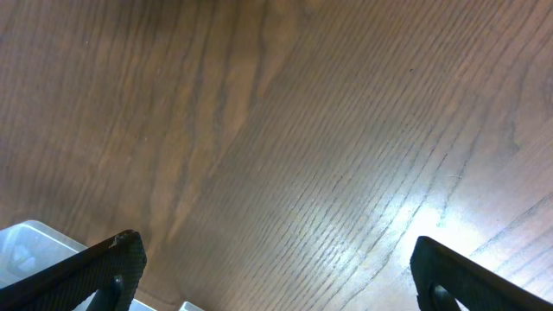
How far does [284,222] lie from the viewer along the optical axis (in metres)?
0.231

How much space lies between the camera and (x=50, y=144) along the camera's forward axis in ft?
0.777

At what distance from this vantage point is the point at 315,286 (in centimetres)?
24.3

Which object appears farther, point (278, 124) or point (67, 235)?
point (67, 235)

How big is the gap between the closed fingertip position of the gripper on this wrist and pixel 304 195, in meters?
0.131

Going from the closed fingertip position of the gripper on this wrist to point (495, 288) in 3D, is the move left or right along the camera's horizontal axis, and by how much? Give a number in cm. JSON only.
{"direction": "right", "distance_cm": 4.9}

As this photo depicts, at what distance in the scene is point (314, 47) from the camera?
0.640 ft

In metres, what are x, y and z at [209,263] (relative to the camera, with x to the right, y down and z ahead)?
(-0.057, 0.098, 0.249)

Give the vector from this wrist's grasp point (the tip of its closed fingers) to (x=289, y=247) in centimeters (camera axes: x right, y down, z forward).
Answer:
(1.3, 4.4, 14.1)

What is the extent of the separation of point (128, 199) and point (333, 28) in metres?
0.215

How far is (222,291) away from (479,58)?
27.3 cm

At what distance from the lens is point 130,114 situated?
8.75 inches

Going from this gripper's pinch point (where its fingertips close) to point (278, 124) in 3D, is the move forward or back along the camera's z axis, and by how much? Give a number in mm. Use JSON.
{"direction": "forward", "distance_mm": 117}

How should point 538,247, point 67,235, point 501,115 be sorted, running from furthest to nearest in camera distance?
point 67,235 → point 538,247 → point 501,115

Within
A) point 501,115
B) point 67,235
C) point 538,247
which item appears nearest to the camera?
point 501,115

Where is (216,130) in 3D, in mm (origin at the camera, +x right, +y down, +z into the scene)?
(-45, -18, 218)

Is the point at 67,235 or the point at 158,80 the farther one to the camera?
the point at 67,235

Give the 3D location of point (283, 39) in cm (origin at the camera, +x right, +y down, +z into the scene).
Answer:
(0.7, -8.1, 19.6)

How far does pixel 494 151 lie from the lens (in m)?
0.200

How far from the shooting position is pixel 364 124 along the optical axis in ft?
0.672

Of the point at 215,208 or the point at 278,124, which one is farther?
the point at 215,208

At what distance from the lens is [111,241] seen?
0.264 ft

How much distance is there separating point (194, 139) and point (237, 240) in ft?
0.305

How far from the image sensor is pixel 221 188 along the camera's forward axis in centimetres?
23.0

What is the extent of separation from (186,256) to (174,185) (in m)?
0.067

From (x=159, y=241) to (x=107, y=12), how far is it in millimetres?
189

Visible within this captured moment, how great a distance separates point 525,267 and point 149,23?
34.4 cm
